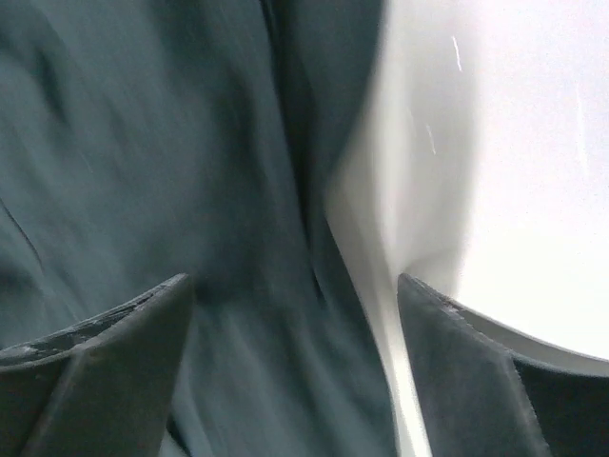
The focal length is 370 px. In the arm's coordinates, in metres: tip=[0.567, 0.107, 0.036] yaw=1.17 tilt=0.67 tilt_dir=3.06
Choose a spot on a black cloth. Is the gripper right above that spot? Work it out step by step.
Black cloth: at (174, 132)
Going straight down, the gripper lands at: (299, 275)
Gap right in the image ≈ -0.051 m
Gap up in the image ≈ 0.058 m
Image right, in the arm's axes = (cos(yaw), sin(yaw)) = (cos(1.17), sin(1.17)) = (0.390, 0.921)
Image up, in the arm's axes = (-sin(yaw), cos(yaw)) = (-0.921, 0.390)
Move = gap right * image right + gap up * image up = -0.051 * (0.390, 0.921) + 0.058 * (-0.921, 0.390) = (-0.073, -0.024) m
New position = tip + move = (0.567, 0.107) + (-0.073, -0.024) = (0.494, 0.083) m
Distance to move = sqrt((-0.073)^2 + (-0.024)^2) = 0.077 m
Lined up (within 0.02 m)? 0.077 >= 0.02, so no
